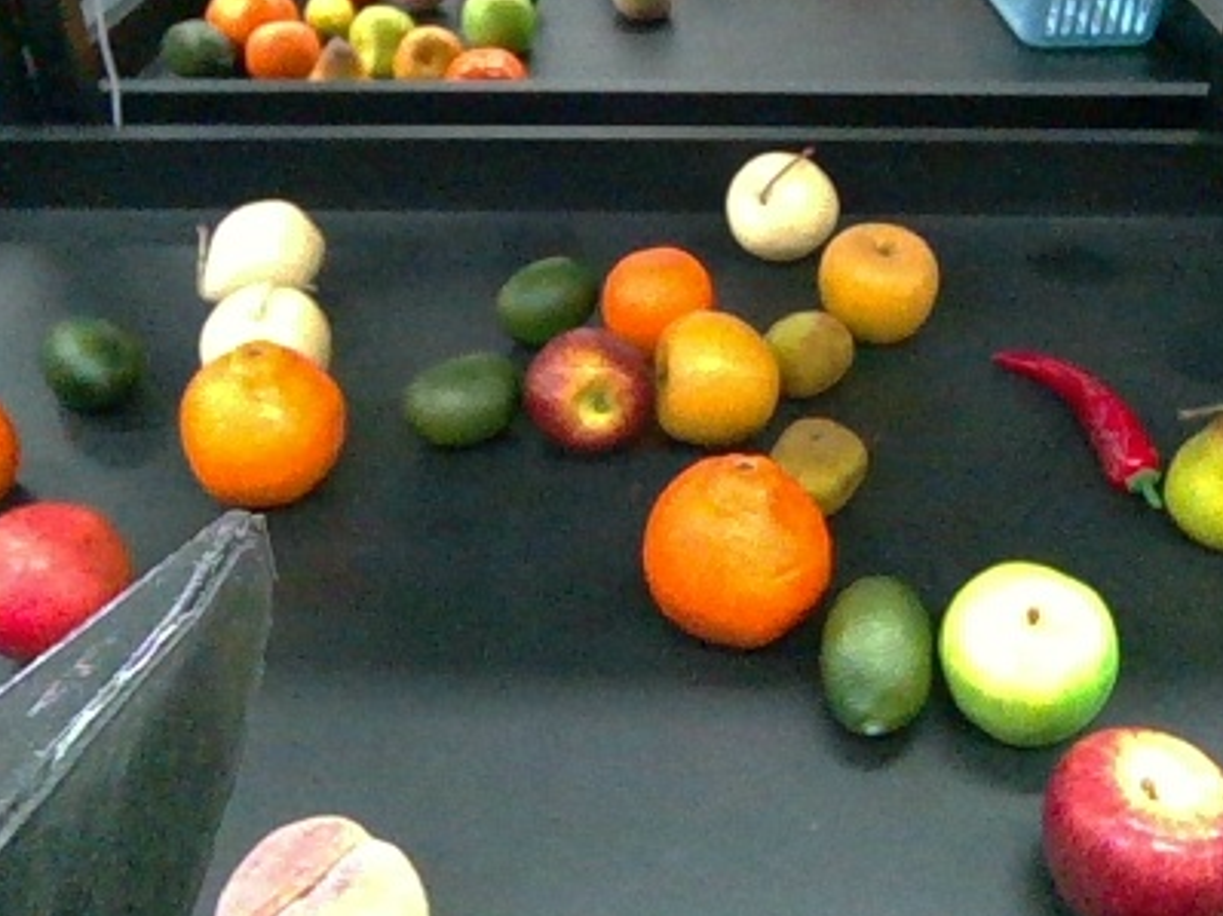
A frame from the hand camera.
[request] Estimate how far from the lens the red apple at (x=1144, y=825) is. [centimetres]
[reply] Maybe 48.6cm.
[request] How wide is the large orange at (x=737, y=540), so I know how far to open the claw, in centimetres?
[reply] 9.7cm wide.
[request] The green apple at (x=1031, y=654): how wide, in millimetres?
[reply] My estimate is 83mm.
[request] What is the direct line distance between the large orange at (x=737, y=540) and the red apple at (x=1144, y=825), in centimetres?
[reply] Close to 22.1cm.
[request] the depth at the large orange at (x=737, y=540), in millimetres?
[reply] Around 615mm.
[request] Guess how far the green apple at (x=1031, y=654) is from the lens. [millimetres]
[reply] 578mm.
